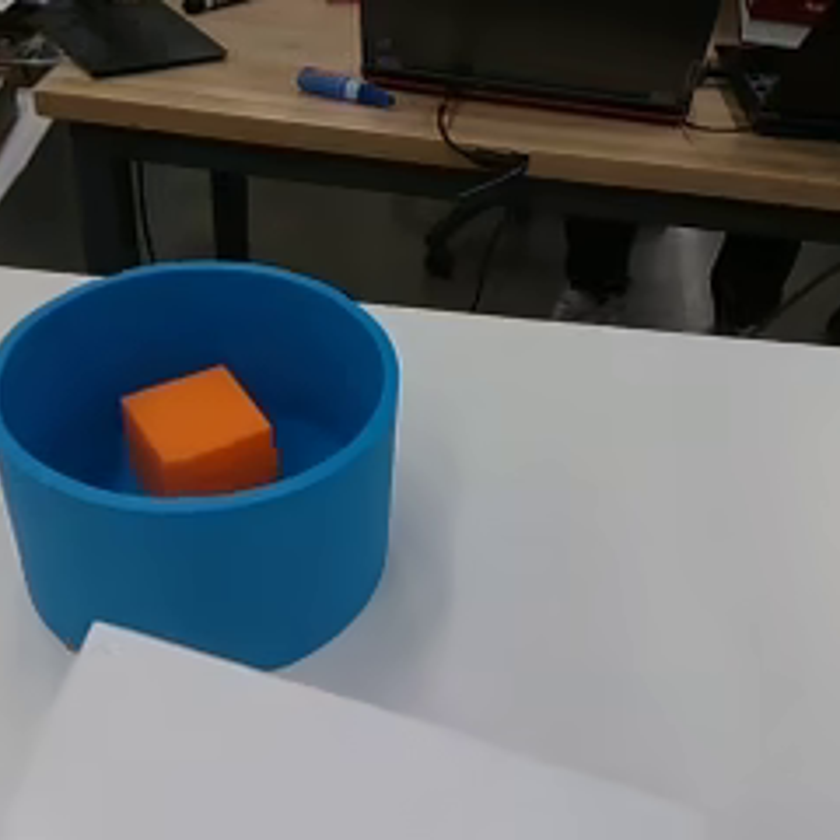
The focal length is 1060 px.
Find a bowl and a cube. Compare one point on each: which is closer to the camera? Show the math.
Bowl: pixel (218, 554), depth: about 39.3 cm
Cube: pixel (201, 428), depth: about 46.1 cm
Comparison: 39.3 < 46.1
Answer: bowl
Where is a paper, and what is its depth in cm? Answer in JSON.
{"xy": [281, 764], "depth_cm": 25.5}
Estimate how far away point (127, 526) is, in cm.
38.0
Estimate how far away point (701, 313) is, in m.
2.17
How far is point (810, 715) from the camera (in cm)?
44.8
